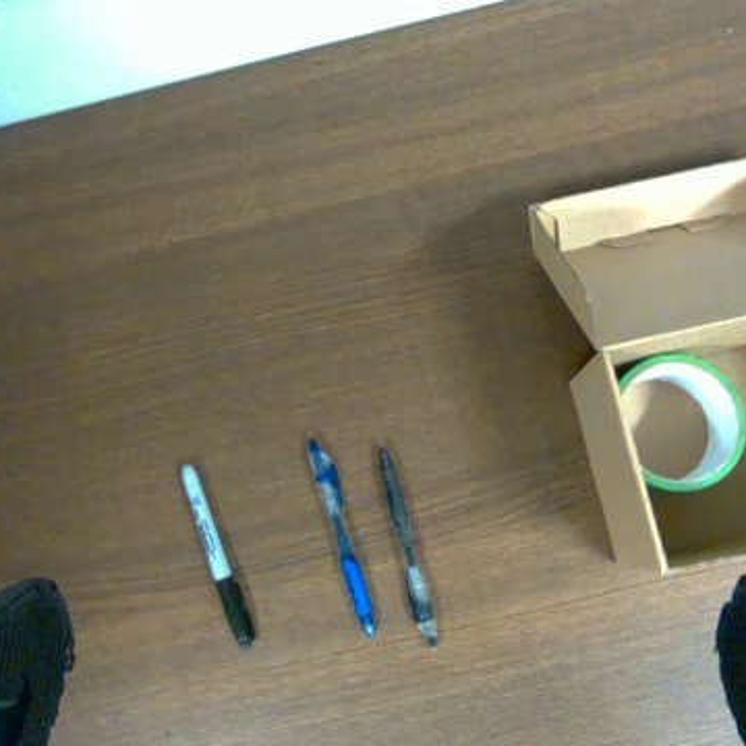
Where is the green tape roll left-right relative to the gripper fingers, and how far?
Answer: 18.5 centimeters right
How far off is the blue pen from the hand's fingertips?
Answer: Approx. 40.6 centimeters
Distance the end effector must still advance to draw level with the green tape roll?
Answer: Approx. 33.8 centimeters
